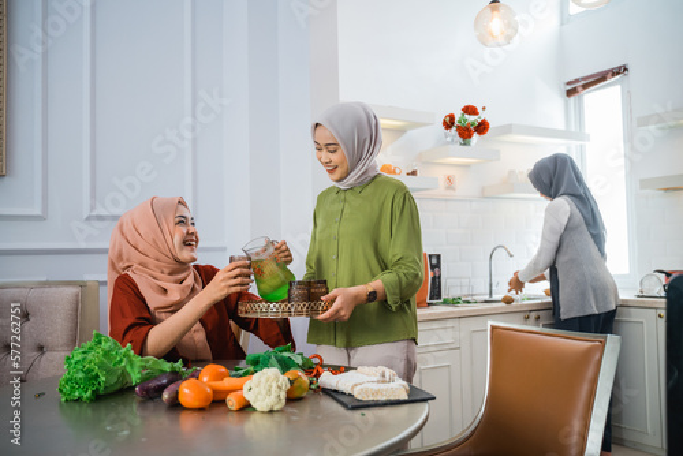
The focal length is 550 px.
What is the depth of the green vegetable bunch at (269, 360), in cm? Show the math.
Edge pixels: (234, 371), (313, 360)
True size ≈ 19.1 cm
Size in the image = √((313 - 234)² + (371 - 360)²) = 80 px
Distance = focal length · true size / size in the image = 550 · 19.1 / 80 = 131.3 cm
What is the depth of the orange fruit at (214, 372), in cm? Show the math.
Edge pixels: (198, 376), (229, 372)
True size ≈ 6.7 cm
Size in the image = √((229 - 198)² + (376 - 372)²) = 31 px
Distance = focal length · true size / size in the image = 550 · 6.7 / 31 = 118.9 cm
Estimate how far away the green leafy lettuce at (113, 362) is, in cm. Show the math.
Edge pixels: (62, 399), (180, 361)
True size ≈ 27.5 cm
Size in the image = √((180 - 62)² + (399 - 361)²) = 124 px
Distance = focal length · true size / size in the image = 550 · 27.5 / 124 = 122.0 cm
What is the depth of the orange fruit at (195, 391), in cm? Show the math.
Edge pixels: (177, 393), (213, 393)
True size ≈ 7.3 cm
Size in the image = 213 - 177 = 36 px
Distance = focal length · true size / size in the image = 550 · 7.3 / 36 = 111.5 cm
